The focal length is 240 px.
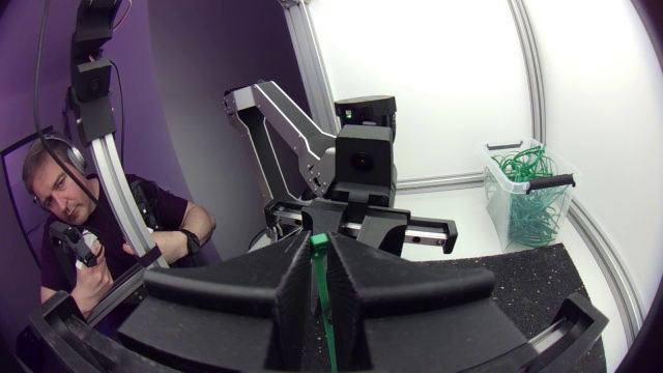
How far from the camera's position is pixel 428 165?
0.731m

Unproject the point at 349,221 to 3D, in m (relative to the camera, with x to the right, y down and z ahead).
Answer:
(0.023, 0.038, 0.189)

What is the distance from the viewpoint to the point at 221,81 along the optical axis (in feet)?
5.078

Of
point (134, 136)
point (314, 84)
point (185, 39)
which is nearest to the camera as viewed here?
point (314, 84)

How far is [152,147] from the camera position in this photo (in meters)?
1.118

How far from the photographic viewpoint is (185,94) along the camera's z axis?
1259 mm

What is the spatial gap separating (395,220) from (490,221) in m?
0.500

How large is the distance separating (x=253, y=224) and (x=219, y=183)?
462 mm

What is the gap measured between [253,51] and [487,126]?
198.3 centimetres

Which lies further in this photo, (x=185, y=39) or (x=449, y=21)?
(x=185, y=39)

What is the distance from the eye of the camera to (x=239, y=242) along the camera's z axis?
1627 mm

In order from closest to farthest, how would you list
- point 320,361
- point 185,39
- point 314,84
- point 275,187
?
point 320,361
point 275,187
point 314,84
point 185,39

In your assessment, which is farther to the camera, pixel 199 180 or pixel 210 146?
pixel 210 146

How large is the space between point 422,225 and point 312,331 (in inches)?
11.58

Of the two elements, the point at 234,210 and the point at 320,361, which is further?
the point at 234,210

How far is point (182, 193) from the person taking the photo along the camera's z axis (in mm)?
1230

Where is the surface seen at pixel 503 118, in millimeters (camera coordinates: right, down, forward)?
(580, -179, 570)

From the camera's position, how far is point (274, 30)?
86.66 inches

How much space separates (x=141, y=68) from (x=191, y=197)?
86.8 cm

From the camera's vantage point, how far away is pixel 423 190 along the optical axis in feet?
2.391

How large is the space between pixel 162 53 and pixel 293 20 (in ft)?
3.330

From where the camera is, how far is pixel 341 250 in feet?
0.236

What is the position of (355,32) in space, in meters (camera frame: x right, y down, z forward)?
(0.110, -0.459, 0.657)
